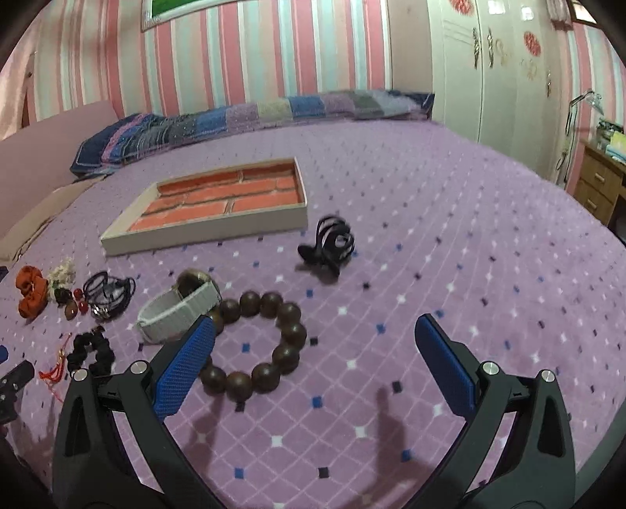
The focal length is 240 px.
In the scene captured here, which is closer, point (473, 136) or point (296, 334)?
point (296, 334)

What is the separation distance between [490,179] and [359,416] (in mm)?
561

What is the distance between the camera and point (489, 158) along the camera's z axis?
58.5 cm

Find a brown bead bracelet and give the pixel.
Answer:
[258,341]

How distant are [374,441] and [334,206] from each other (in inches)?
12.21

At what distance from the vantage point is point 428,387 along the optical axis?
0.13 meters

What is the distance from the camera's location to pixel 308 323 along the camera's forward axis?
19.0 cm

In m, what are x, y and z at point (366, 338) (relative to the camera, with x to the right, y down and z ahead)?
(0.041, 0.068, 0.173)

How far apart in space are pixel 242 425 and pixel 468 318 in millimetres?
194

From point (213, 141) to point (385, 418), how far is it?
1148 mm

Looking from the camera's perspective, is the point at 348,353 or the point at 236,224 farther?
the point at 236,224

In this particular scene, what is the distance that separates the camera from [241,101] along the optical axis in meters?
1.50

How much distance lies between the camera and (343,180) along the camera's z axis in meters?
0.44

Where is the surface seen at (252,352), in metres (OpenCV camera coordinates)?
(-0.047, 0.080, 0.170)

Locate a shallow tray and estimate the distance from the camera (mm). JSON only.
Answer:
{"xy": [204, 234], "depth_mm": 293}

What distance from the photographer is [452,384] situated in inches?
2.69

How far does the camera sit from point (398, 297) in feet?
0.67

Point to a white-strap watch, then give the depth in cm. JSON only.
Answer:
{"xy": [178, 311], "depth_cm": 16.9}

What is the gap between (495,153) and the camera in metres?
0.64

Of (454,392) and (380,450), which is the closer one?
(454,392)
